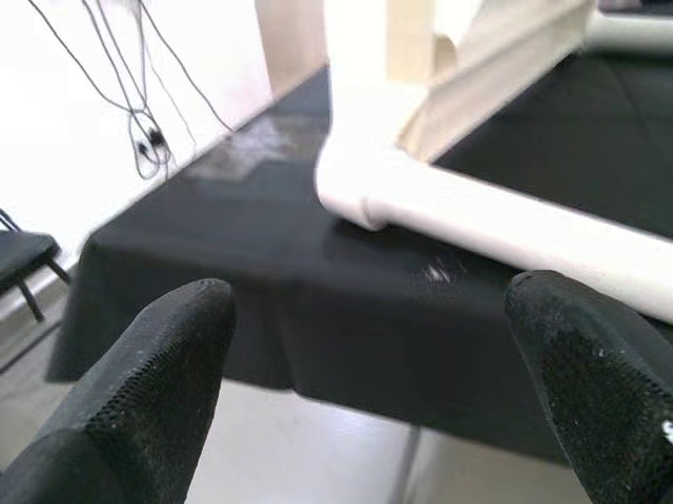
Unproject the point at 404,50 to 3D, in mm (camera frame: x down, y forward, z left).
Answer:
(-110, 238, -37)

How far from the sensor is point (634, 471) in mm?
62

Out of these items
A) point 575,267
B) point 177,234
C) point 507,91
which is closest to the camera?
point 575,267

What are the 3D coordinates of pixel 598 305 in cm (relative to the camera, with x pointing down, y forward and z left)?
(1.0, 7.6, -4.6)

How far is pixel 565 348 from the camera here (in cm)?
7.6

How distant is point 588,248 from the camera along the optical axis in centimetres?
19.6

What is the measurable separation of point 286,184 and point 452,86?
14.2 centimetres

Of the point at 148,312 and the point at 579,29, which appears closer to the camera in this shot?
the point at 148,312

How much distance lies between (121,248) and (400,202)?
19.6 cm

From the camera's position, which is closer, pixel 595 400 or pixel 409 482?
pixel 595 400

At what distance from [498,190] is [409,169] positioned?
47mm

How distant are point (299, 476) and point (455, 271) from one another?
0.785m

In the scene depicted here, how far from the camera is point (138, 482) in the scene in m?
0.061

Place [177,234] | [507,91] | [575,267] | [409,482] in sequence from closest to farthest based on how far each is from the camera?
[575,267], [177,234], [507,91], [409,482]

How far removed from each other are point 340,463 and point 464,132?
0.750 meters

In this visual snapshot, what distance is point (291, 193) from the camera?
32.3 centimetres

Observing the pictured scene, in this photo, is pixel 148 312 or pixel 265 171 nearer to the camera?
pixel 148 312

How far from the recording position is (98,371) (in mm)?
65

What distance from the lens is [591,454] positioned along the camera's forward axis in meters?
0.070

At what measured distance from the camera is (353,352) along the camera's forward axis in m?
0.254

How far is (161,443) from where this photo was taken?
0.214 ft

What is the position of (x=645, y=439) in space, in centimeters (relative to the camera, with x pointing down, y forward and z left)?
(2.7, 6.0, -4.3)
